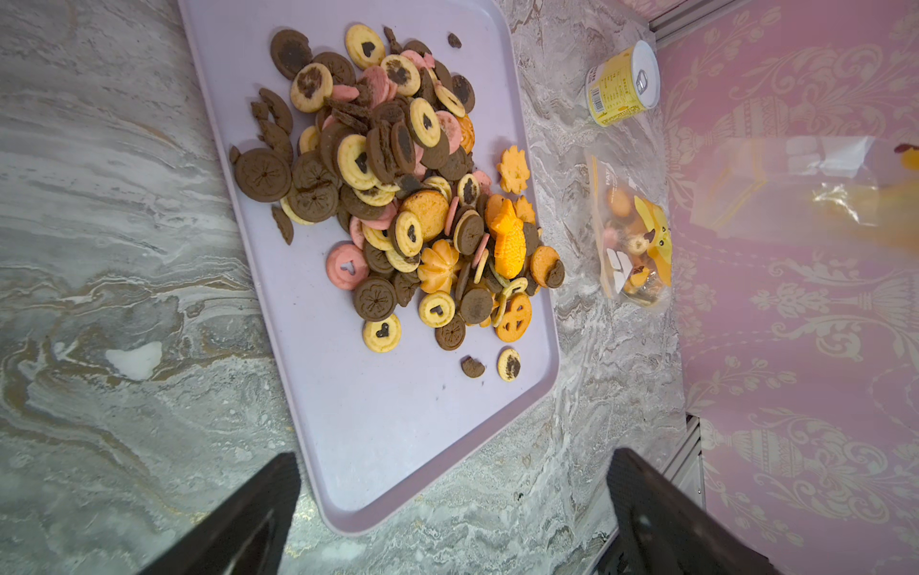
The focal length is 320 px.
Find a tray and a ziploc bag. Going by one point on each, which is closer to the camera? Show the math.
Tray: at (390, 416), depth ≈ 25.1 cm
Ziploc bag: at (630, 220), depth ≈ 44.5 cm
Compare the depths: 25.1 < 44.5
Closer: tray
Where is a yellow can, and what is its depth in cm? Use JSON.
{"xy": [623, 82], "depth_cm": 39.2}
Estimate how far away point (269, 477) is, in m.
0.082
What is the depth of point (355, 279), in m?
0.231
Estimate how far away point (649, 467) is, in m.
0.083
